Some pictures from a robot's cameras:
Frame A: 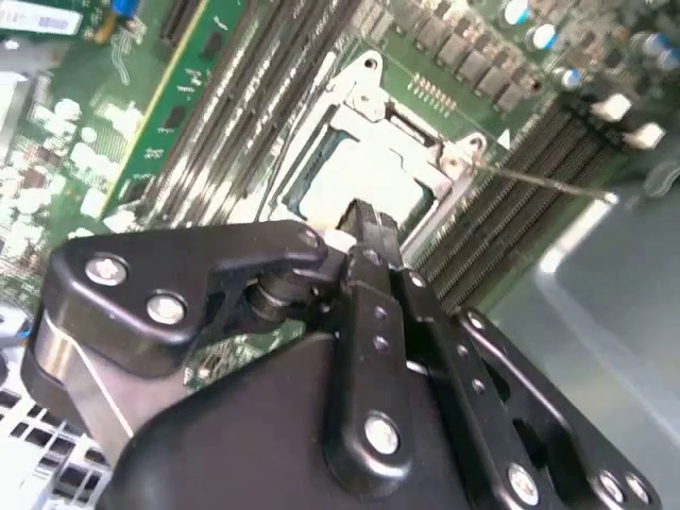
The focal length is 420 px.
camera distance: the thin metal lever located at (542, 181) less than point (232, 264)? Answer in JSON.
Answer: {"value": false}
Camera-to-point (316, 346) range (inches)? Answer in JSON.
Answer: {"value_in": 3.3}
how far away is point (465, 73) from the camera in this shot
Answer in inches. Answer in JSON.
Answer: {"value_in": 6.5}
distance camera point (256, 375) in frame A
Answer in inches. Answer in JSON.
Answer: {"value_in": 2.7}
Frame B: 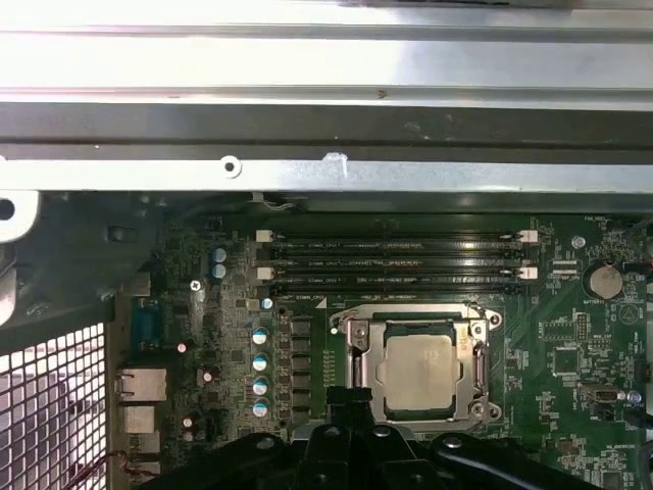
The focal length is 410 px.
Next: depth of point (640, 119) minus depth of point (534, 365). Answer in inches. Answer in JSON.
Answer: {"value_in": -6.0}
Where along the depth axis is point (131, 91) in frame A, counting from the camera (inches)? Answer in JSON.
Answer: {"value_in": 6.7}
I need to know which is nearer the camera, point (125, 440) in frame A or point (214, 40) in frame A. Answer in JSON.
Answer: {"value": "point (125, 440) in frame A"}
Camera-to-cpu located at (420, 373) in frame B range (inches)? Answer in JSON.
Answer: {"value_in": 9.2}
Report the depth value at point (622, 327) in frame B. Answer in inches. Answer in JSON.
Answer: {"value_in": 9.7}
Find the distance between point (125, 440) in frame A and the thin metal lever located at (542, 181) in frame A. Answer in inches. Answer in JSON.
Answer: {"value_in": 7.4}
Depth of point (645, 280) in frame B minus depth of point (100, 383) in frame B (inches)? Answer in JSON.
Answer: {"value_in": 2.1}
